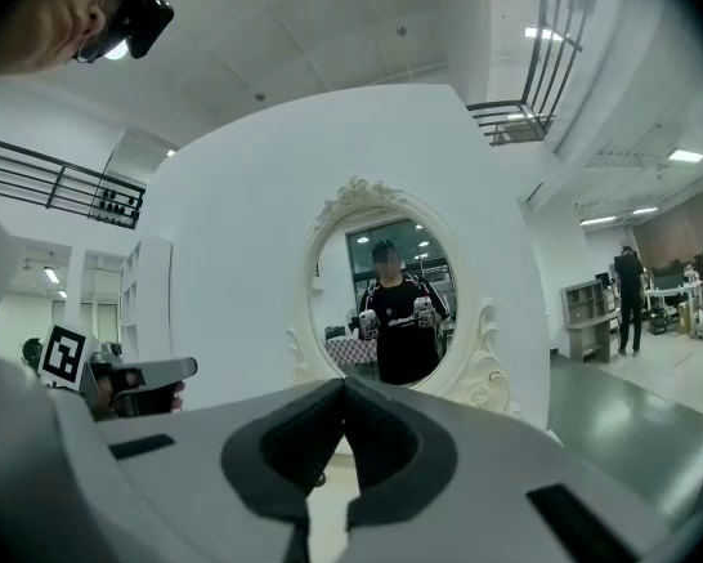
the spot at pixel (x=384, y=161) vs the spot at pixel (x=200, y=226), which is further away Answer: the spot at pixel (x=200, y=226)
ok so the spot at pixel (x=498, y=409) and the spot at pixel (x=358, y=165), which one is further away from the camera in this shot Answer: the spot at pixel (x=358, y=165)
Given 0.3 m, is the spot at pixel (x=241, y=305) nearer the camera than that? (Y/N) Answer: N
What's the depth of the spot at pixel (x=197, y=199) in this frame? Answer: 1.097 m
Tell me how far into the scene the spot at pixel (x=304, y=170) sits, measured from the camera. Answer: 0.688 m
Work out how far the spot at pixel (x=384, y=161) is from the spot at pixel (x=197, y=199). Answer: 1.322 m
